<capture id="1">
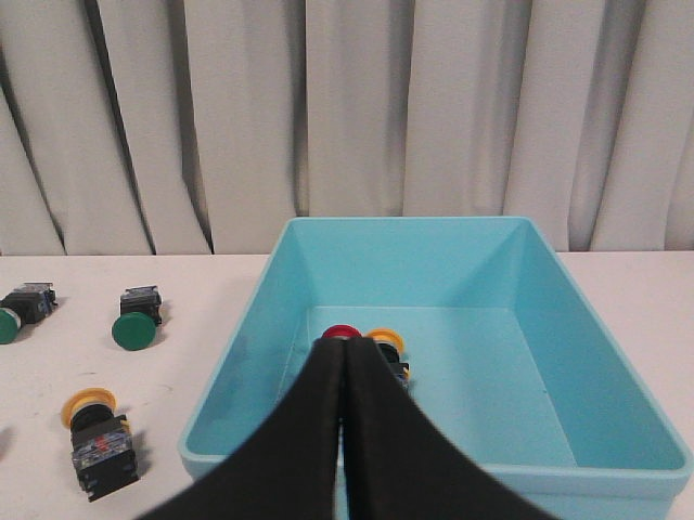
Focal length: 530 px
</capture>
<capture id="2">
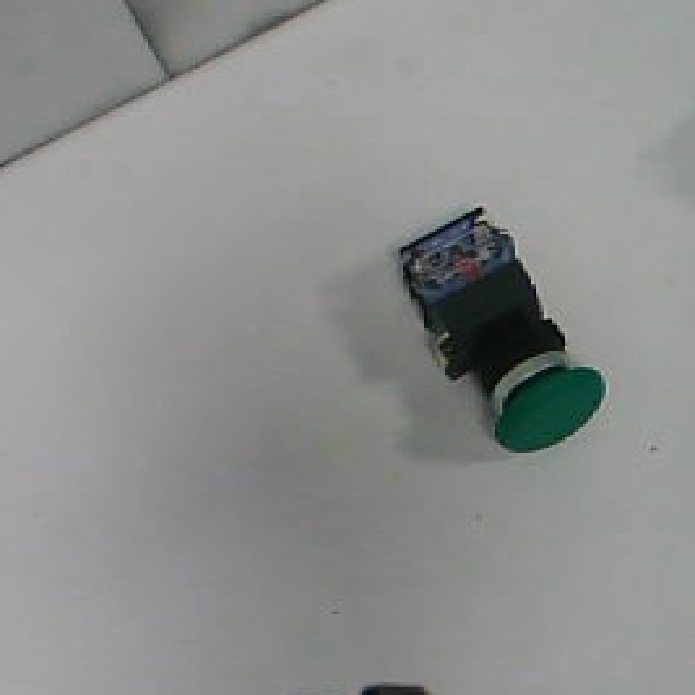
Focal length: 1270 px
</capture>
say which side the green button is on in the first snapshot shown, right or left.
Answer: left
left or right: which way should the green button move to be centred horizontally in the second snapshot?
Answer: left
